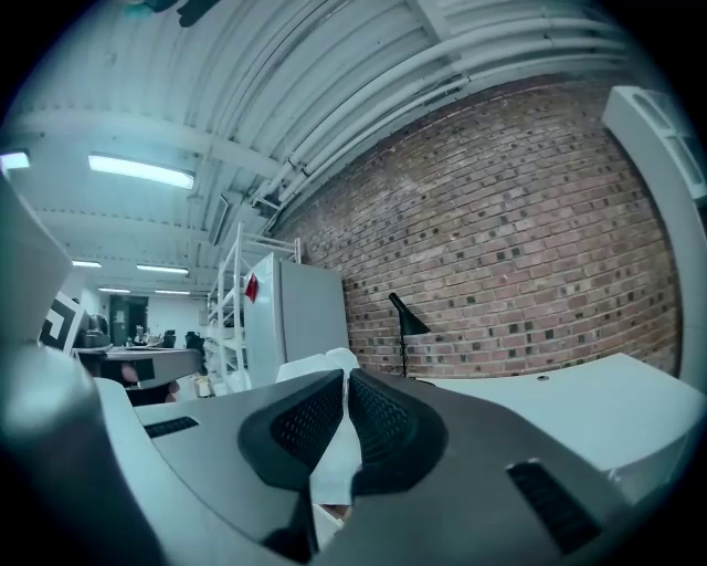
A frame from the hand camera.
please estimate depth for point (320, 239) 1.48 meters
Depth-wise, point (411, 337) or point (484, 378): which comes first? Point (484, 378)
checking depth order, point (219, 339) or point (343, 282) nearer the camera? Point (343, 282)
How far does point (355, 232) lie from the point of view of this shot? 1.22 meters
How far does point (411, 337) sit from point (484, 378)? 0.44 meters
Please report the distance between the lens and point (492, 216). 0.65 meters
